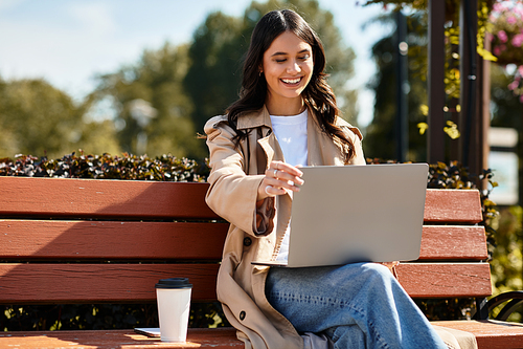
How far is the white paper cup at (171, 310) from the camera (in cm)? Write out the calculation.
Opposite edges: (173, 277), (173, 342)
True size ≈ 23.5 cm
Size in the image = 342 − 277 = 65 px
Focal length ≈ 570 px
Depth = focal length × true size ÷ size in the image = 570 × 23.5 ÷ 65 = 206.1 cm
